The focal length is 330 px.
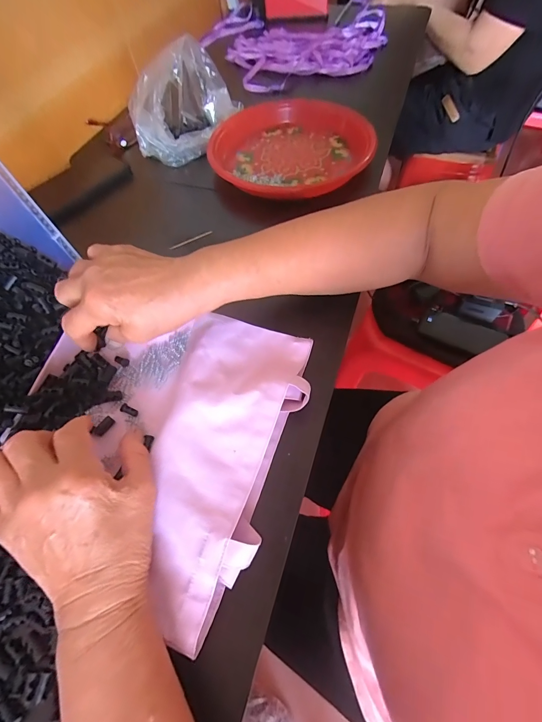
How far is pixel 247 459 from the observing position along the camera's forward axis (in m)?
0.273

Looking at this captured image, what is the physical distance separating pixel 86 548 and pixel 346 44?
3.000 ft

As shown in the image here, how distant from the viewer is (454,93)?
2.815 feet

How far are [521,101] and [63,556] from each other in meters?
1.284

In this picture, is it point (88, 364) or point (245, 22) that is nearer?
point (88, 364)

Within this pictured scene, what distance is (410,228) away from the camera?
0.929ft

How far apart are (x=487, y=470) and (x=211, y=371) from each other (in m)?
0.227

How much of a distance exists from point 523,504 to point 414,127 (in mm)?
1033

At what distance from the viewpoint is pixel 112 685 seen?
0.178 metres

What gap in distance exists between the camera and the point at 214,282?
0.277 metres

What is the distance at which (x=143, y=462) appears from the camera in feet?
0.838

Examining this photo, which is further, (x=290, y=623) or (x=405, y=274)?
(x=290, y=623)

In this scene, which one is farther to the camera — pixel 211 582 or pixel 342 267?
pixel 342 267

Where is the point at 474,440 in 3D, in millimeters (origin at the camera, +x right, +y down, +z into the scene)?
(132, 51, 217)

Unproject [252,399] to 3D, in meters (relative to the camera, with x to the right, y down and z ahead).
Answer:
(-0.016, 0.033, 0.289)

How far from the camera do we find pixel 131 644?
0.190 metres

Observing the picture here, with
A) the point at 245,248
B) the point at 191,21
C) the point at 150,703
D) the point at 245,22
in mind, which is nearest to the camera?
the point at 150,703

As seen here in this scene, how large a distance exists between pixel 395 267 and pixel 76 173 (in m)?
0.513

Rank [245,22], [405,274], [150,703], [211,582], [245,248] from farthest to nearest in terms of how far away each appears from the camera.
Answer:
[245,22] → [405,274] → [245,248] → [211,582] → [150,703]

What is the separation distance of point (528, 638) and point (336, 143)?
22.85 inches

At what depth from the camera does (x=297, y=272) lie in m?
0.292

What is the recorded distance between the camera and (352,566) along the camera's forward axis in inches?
12.85

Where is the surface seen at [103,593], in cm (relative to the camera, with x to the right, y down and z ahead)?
(-9.9, 13.8, 19.8)
